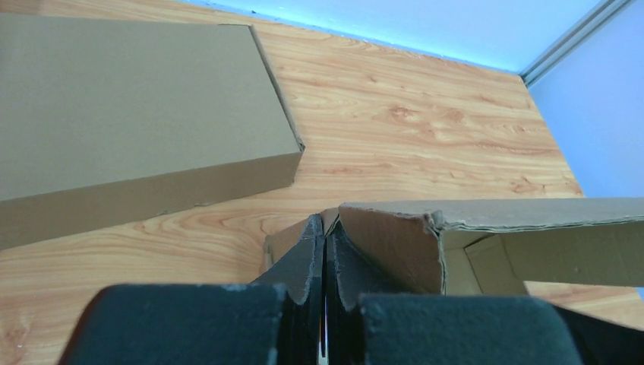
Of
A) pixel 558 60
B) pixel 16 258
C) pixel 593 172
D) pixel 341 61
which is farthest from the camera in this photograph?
pixel 558 60

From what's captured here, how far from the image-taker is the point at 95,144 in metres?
0.261

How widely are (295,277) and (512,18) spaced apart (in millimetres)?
718

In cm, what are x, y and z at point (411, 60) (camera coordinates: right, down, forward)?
(15.0, -22.6, 59.0)

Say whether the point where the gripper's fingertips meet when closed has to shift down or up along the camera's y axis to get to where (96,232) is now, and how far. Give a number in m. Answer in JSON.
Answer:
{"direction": "down", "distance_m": 0.024}

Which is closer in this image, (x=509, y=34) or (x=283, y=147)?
(x=283, y=147)

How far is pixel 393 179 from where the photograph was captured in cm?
44.3

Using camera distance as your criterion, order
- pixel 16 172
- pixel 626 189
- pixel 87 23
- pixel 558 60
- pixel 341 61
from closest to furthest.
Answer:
pixel 16 172 < pixel 87 23 < pixel 341 61 < pixel 626 189 < pixel 558 60

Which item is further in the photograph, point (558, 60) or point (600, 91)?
point (558, 60)

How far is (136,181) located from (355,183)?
0.243m

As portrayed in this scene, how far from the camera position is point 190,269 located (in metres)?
0.302

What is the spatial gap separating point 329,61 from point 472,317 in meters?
0.518

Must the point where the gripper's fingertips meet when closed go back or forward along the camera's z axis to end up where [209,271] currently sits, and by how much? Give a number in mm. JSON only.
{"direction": "forward", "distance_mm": 157}

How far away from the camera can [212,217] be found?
331mm

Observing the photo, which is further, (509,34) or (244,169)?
(509,34)

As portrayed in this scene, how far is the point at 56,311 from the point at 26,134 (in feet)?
0.454

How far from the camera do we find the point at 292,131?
339mm

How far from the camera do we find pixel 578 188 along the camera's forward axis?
59.4 centimetres

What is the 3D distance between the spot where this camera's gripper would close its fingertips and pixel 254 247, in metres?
0.202

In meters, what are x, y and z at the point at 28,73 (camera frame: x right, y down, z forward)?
(-0.246, -0.092, 0.267)

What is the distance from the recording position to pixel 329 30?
0.553m

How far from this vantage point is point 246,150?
30.9 centimetres

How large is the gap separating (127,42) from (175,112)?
91 millimetres

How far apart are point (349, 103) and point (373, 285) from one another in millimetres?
429

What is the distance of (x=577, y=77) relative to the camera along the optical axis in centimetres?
66.2

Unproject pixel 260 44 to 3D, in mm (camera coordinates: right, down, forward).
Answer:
(-79, -164, 380)

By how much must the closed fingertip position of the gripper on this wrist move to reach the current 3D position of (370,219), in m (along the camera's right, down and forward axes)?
(0.015, -0.007, -0.045)
